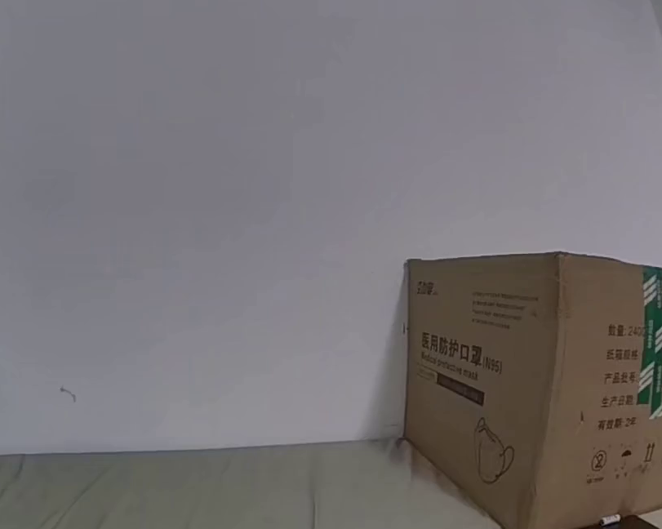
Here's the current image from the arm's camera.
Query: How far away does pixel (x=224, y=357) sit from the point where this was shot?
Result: 1144 mm.
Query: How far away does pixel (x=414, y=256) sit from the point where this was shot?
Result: 1293 mm.
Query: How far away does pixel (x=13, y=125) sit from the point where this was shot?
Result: 1022 mm.
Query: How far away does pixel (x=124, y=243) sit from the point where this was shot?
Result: 1092 mm.
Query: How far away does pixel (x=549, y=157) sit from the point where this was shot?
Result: 1409 mm.
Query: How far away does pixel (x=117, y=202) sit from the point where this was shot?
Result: 1091 mm.
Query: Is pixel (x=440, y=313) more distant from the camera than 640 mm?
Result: Yes.
